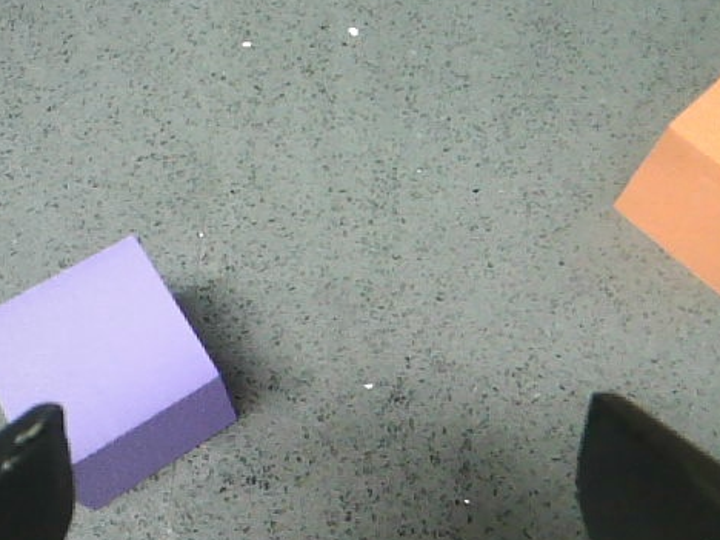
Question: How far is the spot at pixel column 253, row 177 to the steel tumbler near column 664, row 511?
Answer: The camera can't see the steel tumbler from here.

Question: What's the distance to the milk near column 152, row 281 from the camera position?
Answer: I don't see any milk in this image.

